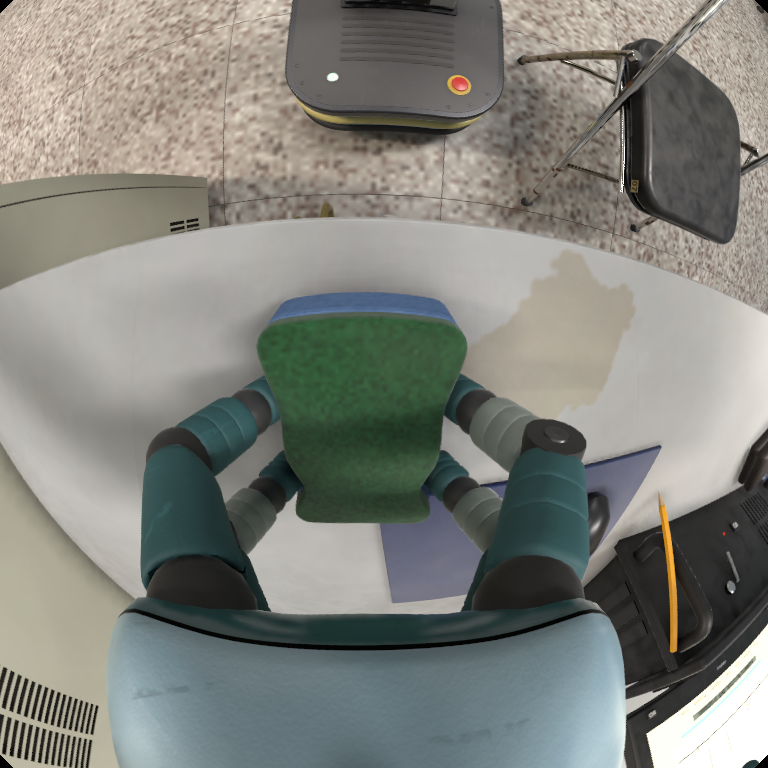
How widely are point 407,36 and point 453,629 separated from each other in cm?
77.4

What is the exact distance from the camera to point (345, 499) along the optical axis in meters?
0.127

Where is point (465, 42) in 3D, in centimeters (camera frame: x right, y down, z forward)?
(16.1, -67.6, 36.2)

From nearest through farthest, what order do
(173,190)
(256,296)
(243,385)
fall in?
1. (256,296)
2. (243,385)
3. (173,190)

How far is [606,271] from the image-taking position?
122mm

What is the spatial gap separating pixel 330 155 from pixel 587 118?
0.789m

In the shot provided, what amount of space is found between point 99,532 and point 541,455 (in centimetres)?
41.8

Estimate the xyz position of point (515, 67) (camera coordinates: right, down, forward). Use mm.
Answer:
(369, -888, 533)

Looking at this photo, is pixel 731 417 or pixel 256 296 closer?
pixel 256 296

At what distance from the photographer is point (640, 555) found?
0.239 meters

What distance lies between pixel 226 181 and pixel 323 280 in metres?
0.869

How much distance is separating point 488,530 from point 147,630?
9.7 centimetres

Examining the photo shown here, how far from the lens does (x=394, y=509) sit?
0.131m

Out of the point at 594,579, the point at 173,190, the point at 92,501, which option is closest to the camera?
the point at 92,501

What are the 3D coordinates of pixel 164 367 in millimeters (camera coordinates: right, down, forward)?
(-112, -8, 138)

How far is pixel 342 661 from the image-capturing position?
24 millimetres

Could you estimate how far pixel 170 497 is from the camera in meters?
0.048

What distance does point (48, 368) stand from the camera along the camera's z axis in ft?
0.428

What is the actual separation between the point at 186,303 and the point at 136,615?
0.430 ft

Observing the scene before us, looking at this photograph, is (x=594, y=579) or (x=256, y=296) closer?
(x=256, y=296)

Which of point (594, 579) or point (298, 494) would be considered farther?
point (594, 579)

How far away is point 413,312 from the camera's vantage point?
9.6cm

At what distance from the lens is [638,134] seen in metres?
0.313
